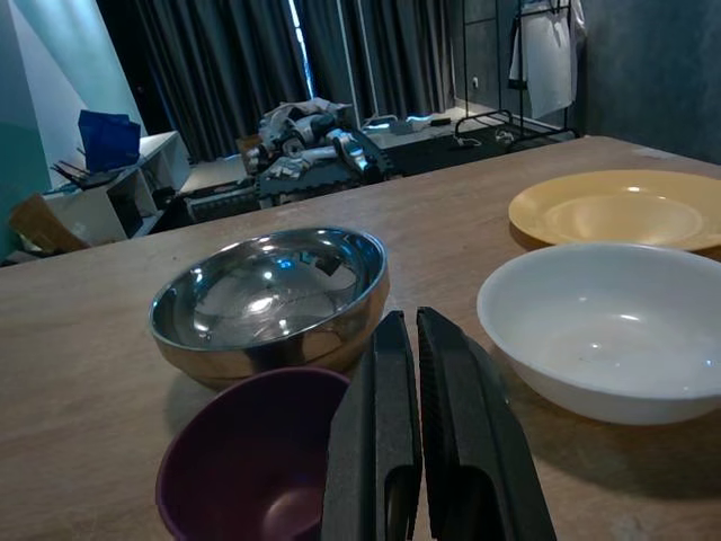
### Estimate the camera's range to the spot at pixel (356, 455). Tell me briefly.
The spot at pixel (356, 455) has a depth from the camera of 0.069 metres.

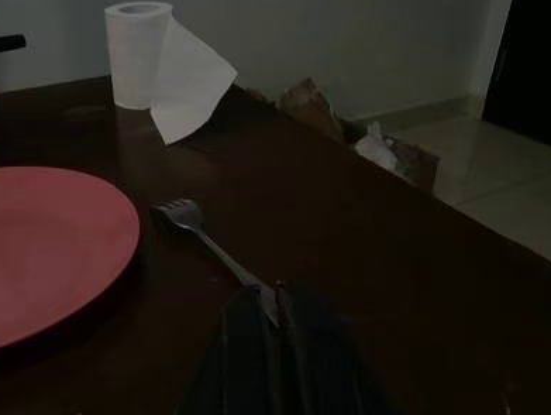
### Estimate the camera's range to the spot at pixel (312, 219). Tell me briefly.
The spot at pixel (312, 219) has a depth from the camera of 0.415 metres.

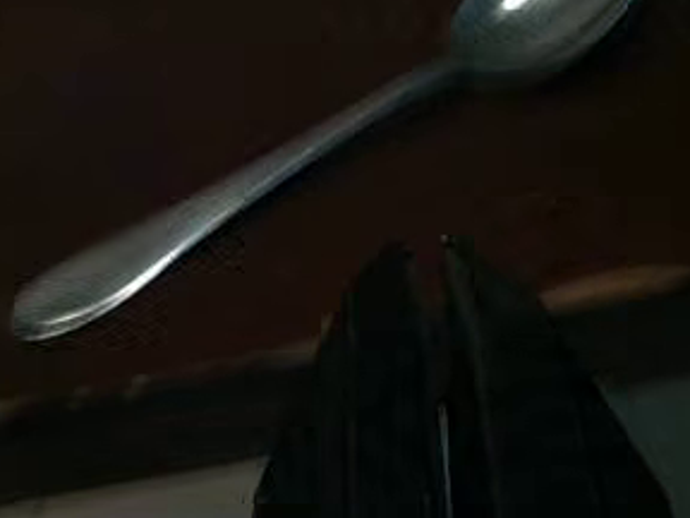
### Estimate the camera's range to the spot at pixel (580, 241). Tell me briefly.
The spot at pixel (580, 241) has a depth from the camera of 0.206 metres.

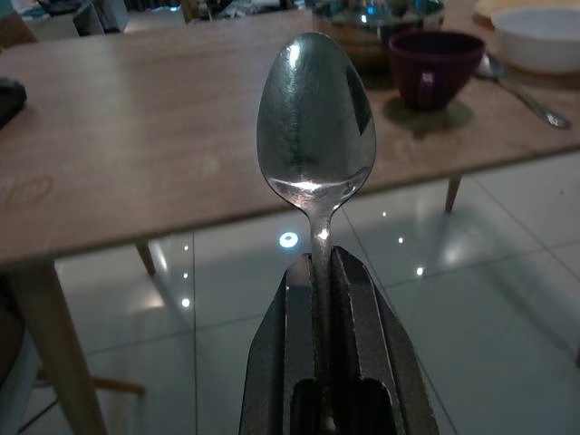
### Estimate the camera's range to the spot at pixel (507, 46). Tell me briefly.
The spot at pixel (507, 46) has a depth from the camera of 0.441 metres.

